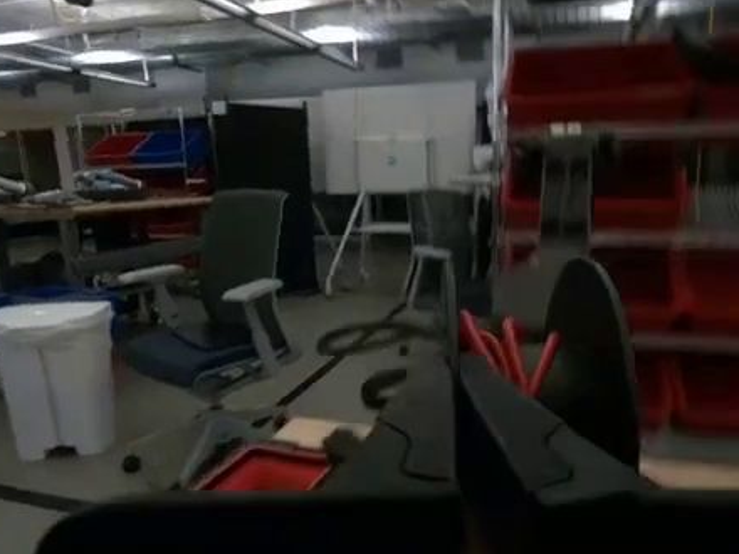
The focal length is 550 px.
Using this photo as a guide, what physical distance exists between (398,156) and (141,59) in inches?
111.59

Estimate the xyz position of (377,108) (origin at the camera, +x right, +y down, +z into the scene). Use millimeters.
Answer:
(70, -1406, 4562)

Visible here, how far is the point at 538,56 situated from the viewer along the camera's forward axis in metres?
1.738

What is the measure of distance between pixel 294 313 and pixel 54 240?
166.6 centimetres

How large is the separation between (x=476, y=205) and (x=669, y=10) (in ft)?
5.641

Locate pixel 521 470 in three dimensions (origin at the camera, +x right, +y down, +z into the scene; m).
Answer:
(0.018, 0.023, 0.063)

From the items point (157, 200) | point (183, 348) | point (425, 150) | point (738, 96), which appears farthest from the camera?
point (425, 150)

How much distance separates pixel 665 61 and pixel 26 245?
352.0 centimetres

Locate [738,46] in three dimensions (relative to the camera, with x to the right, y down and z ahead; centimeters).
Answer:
(108.7, -68.2, 152.3)

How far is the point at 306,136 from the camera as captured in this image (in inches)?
181.81

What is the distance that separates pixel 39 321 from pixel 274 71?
380.9 cm

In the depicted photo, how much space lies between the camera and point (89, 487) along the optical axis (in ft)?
6.796

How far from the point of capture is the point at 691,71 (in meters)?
1.578

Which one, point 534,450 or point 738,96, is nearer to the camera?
point 534,450

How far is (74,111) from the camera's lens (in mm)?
5531

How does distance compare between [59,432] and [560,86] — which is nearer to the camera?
[560,86]

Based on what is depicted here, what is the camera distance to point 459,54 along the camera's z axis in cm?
478.1

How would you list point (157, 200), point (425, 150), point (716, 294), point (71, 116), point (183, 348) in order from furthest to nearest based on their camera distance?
point (71, 116) > point (425, 150) > point (157, 200) > point (183, 348) > point (716, 294)

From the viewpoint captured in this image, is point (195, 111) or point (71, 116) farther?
point (71, 116)

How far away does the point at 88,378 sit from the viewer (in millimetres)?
2281

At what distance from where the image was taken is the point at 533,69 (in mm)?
1748

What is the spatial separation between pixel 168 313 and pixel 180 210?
1.669m

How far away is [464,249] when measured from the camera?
10.200 ft
